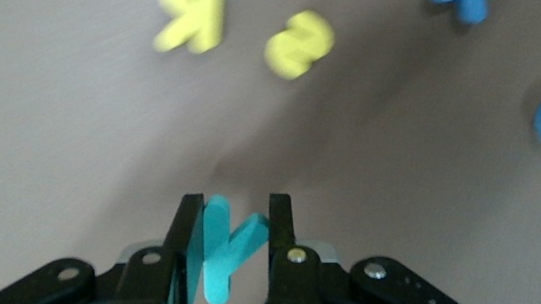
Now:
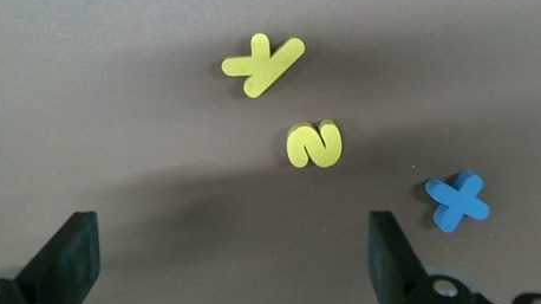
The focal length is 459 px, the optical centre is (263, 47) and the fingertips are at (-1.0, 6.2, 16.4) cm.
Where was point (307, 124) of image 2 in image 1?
[280, 30]
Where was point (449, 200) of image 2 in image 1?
out of view
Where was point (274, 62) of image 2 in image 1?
[204, 1]
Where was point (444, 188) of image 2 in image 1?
out of view
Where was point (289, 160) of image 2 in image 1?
[292, 75]
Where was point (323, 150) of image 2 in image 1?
[313, 39]
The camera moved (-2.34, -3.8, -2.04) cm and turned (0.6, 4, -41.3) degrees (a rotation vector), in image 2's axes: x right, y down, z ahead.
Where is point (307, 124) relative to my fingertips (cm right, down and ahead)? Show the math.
Same point in image 1: (280, 30)
Lens distortion: small
Corrected for the turn = (280, 30) rotated by (-0.6, -4, 41.3) degrees = (256, 39)
Shift in y = 39 - 124 = -85 px
Pixels from centre = 39 - 47 = -8 px
Depth = (focal length * move down - pixels from centre * move ahead) / shift = (459 * (-3.8) - (-8) * (-2.04)) / (-85) = (-1744.2 - 16.32) / (-85) = -1760.52 / (-85) = 20.7 cm
Right of the camera = (x - centre x) * depth / focal length = (307 - 263) * 20.7 / 459 = 2.0 cm
Down from the camera = (y - centre y) * depth / focal length = (124 - 47) * 20.7 / 459 = 3.5 cm
From the fingertips = (right, down, depth) - fingertips = (2.0, 3.5, 20.7) - (-1.0, 6.2, 16.4) = (3.0, -2.7, 4.3) cm
Between the fingers? no
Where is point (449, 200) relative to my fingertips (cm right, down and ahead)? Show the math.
Same point in image 1: out of view, so can't triangulate
Estimated depth ≈ 21.0 cm
Right of the camera = (x - centre x) * depth / focal length = (449 - 263) * 21.0 / 459 = 8.5 cm
Down from the camera = (y - centre y) * depth / focal length = (200 - 47) * 21.0 / 459 = 7.0 cm
From the fingertips = (right, down, depth) - fingertips = (8.5, 7.0, 21.0) - (-1.0, 6.2, 16.4) = (9.5, 0.8, 4.6) cm
Between the fingers? no
